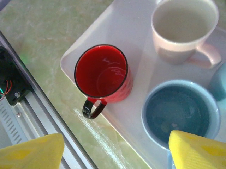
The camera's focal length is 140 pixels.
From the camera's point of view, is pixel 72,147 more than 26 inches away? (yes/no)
no
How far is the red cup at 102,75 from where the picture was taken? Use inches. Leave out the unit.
11.5
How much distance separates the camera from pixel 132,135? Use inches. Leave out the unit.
10.1
